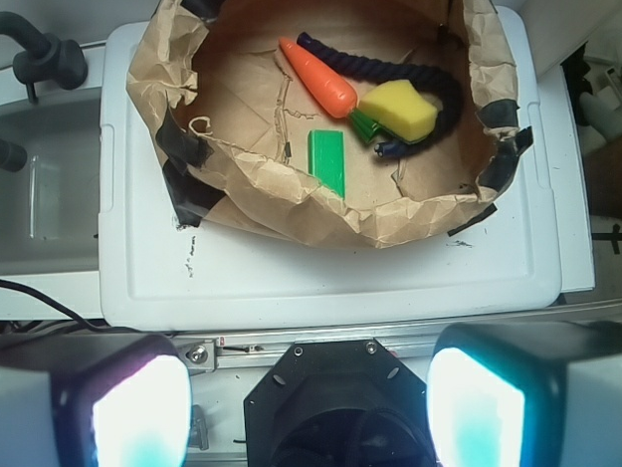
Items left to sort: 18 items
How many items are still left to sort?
There are 18 items left to sort.
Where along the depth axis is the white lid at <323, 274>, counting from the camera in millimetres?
About 290 mm.
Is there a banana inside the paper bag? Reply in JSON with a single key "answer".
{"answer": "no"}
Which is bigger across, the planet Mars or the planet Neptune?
Neptune is bigger across than Mars.
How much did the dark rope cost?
I can't tell from the photo what the rope cost.
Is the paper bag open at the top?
Yes, the paper bag is open.
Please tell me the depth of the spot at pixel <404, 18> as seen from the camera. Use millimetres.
About 293 mm.
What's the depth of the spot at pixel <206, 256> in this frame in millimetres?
About 288 mm.
